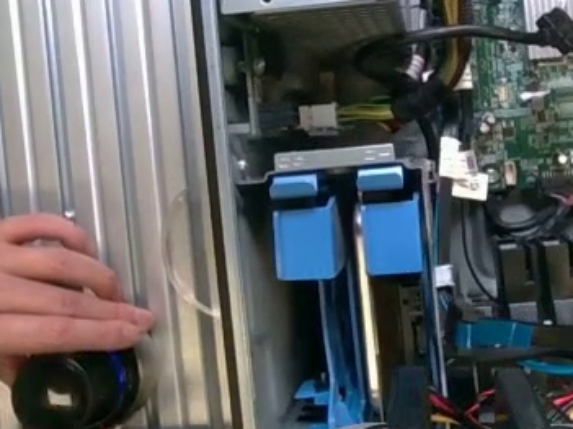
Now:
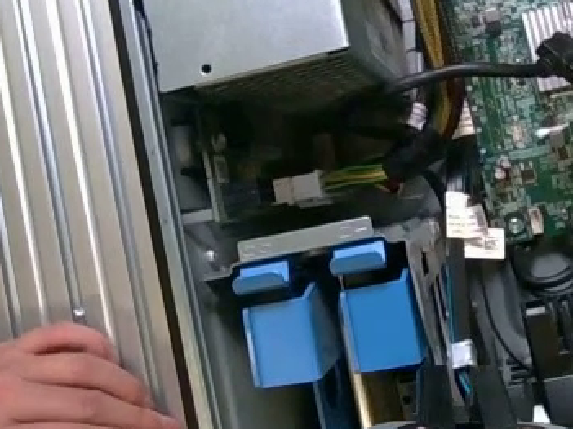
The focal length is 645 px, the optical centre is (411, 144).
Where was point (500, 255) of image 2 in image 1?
[482, 196]
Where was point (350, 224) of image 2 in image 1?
[375, 149]
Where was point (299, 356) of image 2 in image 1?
[318, 256]
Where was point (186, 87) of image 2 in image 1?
[245, 12]
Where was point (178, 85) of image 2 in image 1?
[239, 10]
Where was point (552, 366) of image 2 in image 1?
[518, 293]
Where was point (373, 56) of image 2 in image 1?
[400, 7]
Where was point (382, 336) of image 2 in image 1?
[393, 246]
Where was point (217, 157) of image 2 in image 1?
[256, 79]
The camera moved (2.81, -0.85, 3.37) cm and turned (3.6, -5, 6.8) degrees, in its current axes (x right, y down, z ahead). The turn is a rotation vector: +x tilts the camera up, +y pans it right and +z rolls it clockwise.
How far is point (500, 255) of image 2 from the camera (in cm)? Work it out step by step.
Same point in image 1: (482, 196)
Lens distortion: small
With the camera's turn undone = (482, 196) rotated by (-3.6, 5, -6.8) degrees = (548, 226)
Parallax in x = 548 - 500 = 48 px
Pixels from centre = 548 - 411 = 137 px
Depth = (focal length * move right - pixels from centre * move ahead) / parallax = (645 * 2.81 - 137 * 3.37) / 48 = (1812.45 - 461.69) / 48 = 1350.76 / 48 = 28.1 cm
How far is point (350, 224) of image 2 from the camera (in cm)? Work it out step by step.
Same point in image 1: (375, 149)
Lens distortion: small
With the camera's turn undone = (375, 149) rotated by (-3.6, 5, -6.8) degrees = (434, 190)
Parallax in x = 434 - 350 = 84 px
Pixels from centre = 434 - 411 = 23 px
Depth = (focal length * move right - pixels from centre * move ahead) / parallax = (645 * 2.81 - 23 * 3.37) / 84 = (1812.45 - 77.51) / 84 = 1734.94 / 84 = 20.7 cm
